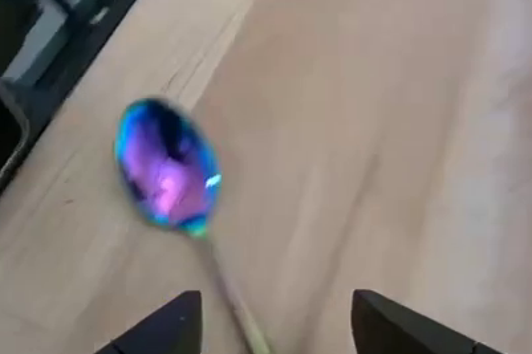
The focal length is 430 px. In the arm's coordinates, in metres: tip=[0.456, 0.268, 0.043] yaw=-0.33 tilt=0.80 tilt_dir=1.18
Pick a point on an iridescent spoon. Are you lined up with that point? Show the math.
Iridescent spoon: at (169, 178)
Going straight down, the gripper lands at: (258, 334)
Gap right in the picture ≈ -0.032 m
Gap up in the picture ≈ 0.050 m
Picture right, in the arm's axes = (cos(yaw), sin(yaw)) = (cos(-0.33), sin(-0.33)) = (0.946, -0.324)
Picture up, in the arm's axes = (-sin(yaw), cos(yaw)) = (0.324, 0.946)
Move = gap right × picture right + gap up × picture up = -0.032 × (0.946, -0.324) + 0.050 × (0.324, 0.946) = (-0.014, 0.058) m
Target = tip + move = (0.456, 0.268) + (-0.014, 0.058) = (0.442, 0.326) m
Distance to move = √((-0.014)² + 0.058²) = 0.060 m
Lined up (within 0.02 m)? 0.060 ≥ 0.02, so no
